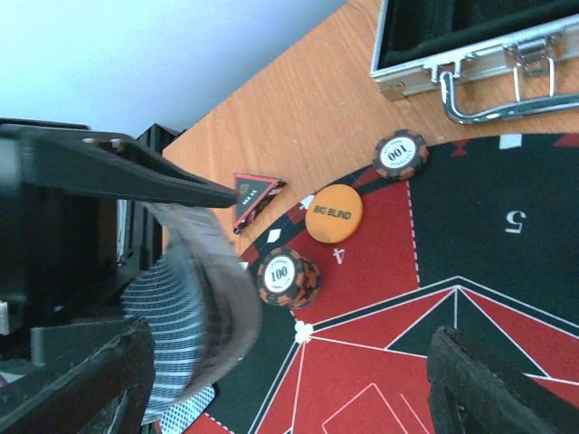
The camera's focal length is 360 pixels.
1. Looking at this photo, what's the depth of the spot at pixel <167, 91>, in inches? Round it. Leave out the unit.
20
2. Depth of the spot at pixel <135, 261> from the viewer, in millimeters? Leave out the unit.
412
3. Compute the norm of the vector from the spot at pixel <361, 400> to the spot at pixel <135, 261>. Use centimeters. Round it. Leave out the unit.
30
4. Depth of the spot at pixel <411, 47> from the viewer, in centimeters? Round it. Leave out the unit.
28
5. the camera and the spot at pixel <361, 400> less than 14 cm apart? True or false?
false
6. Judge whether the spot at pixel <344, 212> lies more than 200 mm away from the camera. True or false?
true
